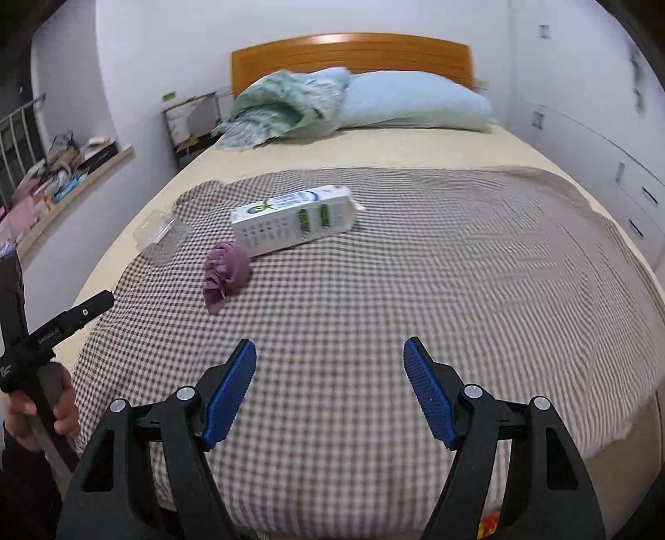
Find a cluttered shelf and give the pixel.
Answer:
(62, 179)

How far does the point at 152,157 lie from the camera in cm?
130.4

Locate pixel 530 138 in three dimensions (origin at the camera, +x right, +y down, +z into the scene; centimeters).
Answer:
(151.2, -104.3, 128.1)

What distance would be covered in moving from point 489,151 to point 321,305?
957 millimetres

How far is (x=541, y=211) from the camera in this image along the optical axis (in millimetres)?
498

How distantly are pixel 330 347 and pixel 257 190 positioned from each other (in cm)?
48.6

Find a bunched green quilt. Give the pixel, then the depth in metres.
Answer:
(274, 110), 0.875 metres

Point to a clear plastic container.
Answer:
[160,237]

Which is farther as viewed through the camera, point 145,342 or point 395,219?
point 395,219

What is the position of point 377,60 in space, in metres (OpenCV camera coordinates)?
(0.316, -1.455, 1.252)

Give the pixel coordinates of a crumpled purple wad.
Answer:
[227, 270]

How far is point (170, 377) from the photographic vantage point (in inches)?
11.06

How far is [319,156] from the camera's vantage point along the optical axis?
0.792m

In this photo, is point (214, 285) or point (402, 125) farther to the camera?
point (402, 125)

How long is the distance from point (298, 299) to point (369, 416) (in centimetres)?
18.9

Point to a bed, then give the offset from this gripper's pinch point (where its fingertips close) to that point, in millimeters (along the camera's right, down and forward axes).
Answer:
(416,150), offset (306, -488, 677)

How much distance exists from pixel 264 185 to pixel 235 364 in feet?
2.080

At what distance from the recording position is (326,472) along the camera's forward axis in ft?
0.665

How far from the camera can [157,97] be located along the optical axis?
1.183 meters

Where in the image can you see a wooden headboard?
(353, 52)

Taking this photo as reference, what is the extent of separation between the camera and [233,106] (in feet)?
2.978

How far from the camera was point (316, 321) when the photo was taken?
33.6 cm

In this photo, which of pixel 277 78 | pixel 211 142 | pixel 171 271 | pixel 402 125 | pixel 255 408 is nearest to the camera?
pixel 255 408
